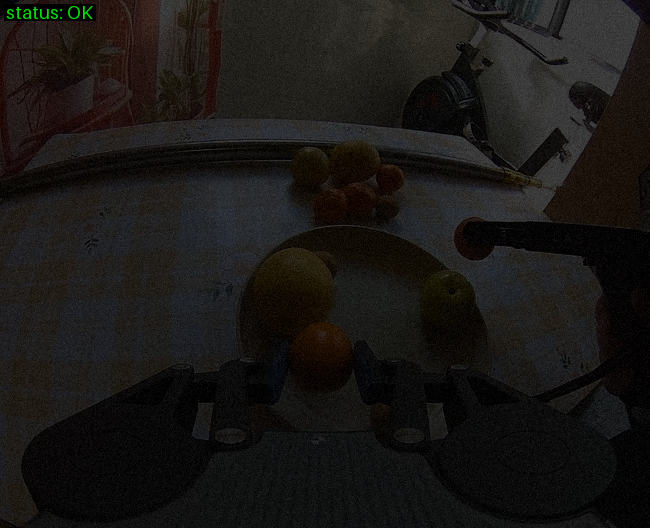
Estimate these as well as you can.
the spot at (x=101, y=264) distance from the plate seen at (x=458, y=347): 31.5 cm
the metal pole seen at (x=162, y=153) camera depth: 30.8 cm
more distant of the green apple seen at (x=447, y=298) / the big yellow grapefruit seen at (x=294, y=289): the green apple
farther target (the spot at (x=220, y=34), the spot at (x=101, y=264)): the spot at (x=220, y=34)
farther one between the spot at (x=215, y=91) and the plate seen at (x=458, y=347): the spot at (x=215, y=91)
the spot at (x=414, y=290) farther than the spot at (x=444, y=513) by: 22.6 cm
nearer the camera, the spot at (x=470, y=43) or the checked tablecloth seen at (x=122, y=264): the checked tablecloth seen at (x=122, y=264)
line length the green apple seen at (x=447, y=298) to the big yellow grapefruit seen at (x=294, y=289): 11.9 cm
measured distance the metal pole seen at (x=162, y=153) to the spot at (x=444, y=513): 38.9 cm
